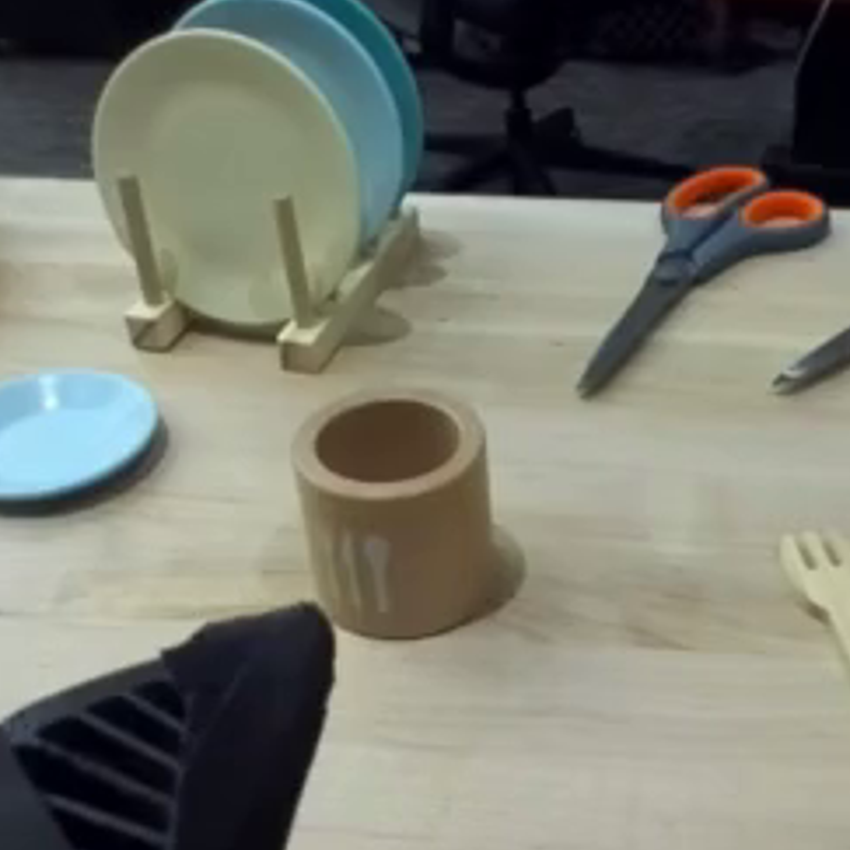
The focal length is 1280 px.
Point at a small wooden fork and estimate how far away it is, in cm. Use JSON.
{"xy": [820, 557], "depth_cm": 43.4}
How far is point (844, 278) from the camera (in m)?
0.59
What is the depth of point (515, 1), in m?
1.94
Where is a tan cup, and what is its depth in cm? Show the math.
Position in the image: (393, 449)
Edges: (381, 390), (415, 639)
Apparent span = sqrt((415 - 381)^2 + (639 - 390)^2) = 251 px
Actual span ≈ 8.0 cm
Depth = focal length * actual span / apparent span = 1280 * 8.0 / 251 = 40.8 cm
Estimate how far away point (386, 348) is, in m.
0.54
